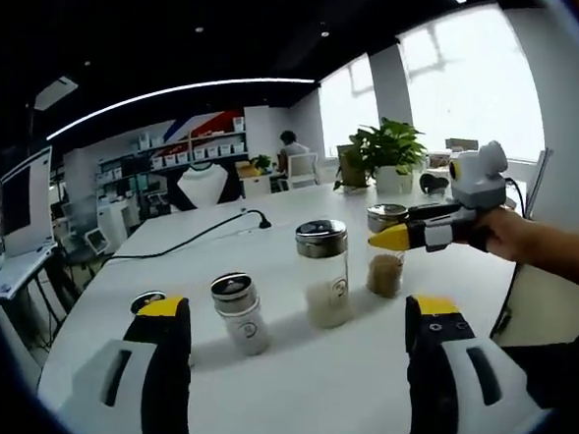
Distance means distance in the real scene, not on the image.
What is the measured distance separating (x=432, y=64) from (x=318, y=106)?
286.4 cm

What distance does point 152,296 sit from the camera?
164 millimetres

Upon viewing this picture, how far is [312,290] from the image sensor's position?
0.216 metres

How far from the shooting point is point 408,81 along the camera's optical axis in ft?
6.302

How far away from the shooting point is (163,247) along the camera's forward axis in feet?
1.760

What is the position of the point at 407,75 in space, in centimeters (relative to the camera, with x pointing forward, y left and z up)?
(189.7, -152.2, 184.8)

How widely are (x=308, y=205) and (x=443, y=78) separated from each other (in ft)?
7.784

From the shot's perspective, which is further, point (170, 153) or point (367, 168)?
point (170, 153)

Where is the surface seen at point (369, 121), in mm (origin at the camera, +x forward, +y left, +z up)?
(2911, -1277, 1545)

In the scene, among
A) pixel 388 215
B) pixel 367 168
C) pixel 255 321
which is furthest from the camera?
pixel 367 168

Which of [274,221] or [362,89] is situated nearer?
[274,221]

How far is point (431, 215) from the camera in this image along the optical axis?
9.06 inches

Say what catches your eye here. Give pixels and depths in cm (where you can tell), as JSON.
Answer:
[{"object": "potted plant", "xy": [386, 152], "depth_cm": 84.6}, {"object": "small bottle", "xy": [239, 314], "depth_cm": 17.5}, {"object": "black cable", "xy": [202, 234]}, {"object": "lid", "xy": [147, 299]}]

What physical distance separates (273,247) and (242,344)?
29.7cm

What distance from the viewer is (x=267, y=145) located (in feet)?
16.573

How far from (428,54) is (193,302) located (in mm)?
3050

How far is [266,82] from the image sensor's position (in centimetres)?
412.3

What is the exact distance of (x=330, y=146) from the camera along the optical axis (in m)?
4.094
